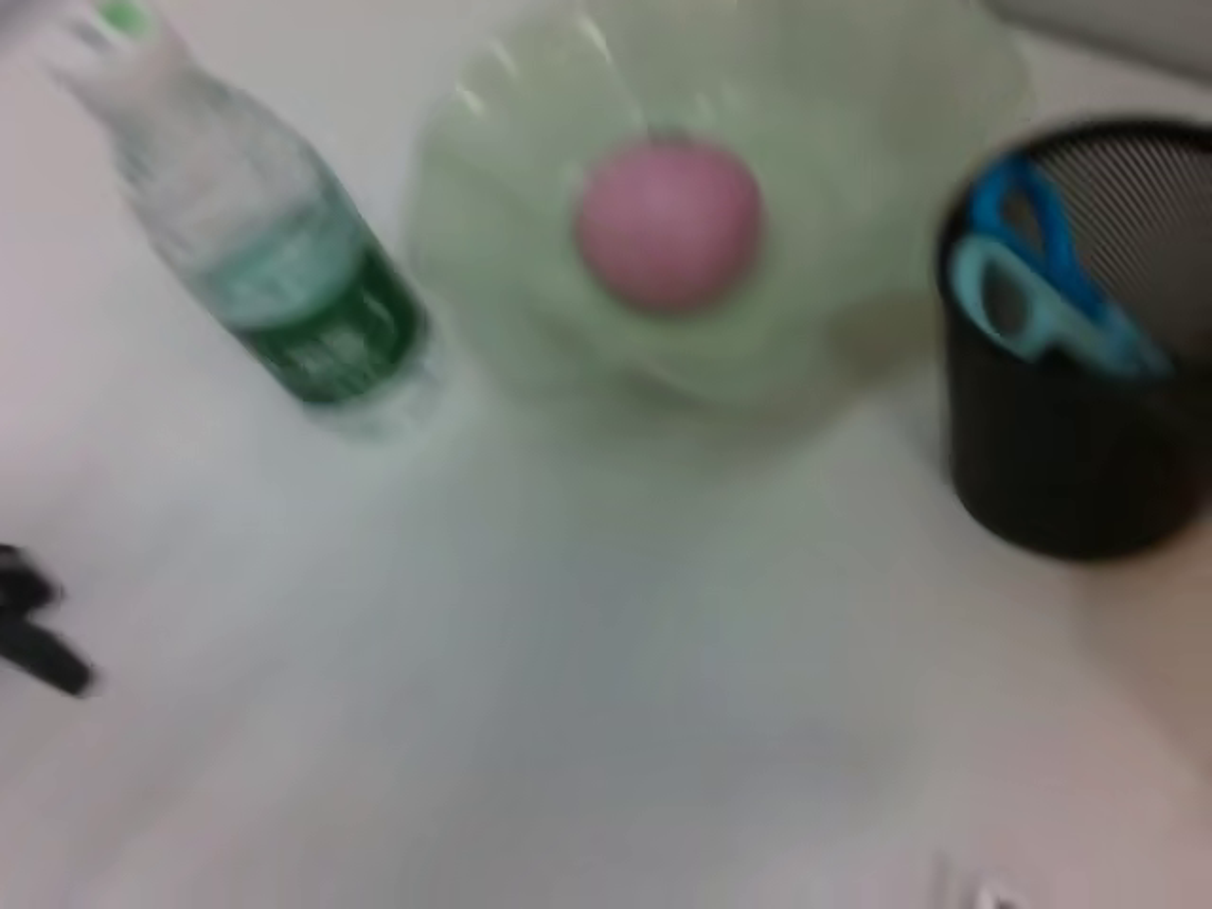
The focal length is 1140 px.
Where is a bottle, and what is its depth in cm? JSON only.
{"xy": [303, 286], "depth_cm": 36.2}
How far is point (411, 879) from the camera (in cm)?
34.9
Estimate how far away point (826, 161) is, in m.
0.445
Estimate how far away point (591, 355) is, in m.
0.402
